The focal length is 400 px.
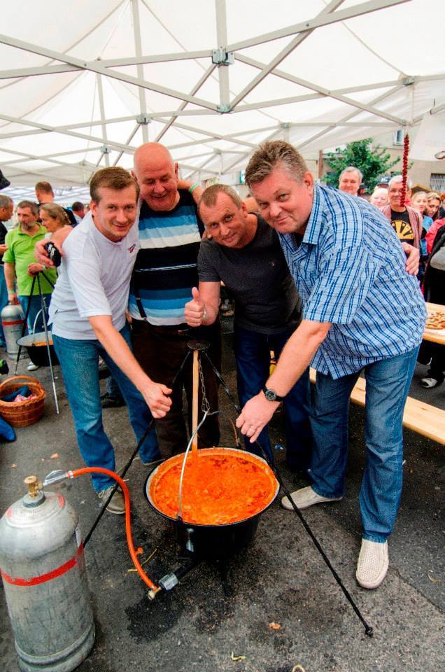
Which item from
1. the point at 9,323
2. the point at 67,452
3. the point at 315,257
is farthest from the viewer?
the point at 9,323

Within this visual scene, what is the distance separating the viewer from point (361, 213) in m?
1.77

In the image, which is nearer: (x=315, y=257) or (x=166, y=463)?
(x=315, y=257)

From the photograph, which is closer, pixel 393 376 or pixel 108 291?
pixel 393 376

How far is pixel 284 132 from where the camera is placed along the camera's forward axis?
761 centimetres

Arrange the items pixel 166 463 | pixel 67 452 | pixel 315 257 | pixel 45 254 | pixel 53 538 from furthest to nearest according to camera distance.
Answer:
pixel 67 452
pixel 45 254
pixel 166 463
pixel 315 257
pixel 53 538

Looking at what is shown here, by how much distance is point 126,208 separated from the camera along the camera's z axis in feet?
7.19

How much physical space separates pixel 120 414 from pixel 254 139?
6921mm

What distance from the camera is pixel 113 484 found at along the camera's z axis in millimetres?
2805

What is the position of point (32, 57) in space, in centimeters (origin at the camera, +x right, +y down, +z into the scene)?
(-236, -346, 502)

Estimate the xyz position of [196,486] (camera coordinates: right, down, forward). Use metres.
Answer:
(-0.14, 0.82, 2.20)

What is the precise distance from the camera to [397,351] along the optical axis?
200 centimetres

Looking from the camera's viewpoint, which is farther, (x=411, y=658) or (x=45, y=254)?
(x=45, y=254)

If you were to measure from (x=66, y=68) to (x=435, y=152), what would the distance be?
4.29 m

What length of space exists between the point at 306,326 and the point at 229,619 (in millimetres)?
1513

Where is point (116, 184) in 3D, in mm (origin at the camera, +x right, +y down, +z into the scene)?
(-555, -793, 2111)

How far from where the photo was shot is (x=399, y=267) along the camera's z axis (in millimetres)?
1930

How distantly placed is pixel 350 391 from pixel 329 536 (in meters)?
0.91

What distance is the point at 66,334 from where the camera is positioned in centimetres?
252

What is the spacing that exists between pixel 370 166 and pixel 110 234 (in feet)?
59.4

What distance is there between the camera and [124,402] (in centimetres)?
447

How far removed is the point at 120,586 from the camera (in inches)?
87.8

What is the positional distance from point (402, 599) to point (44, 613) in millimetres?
1714
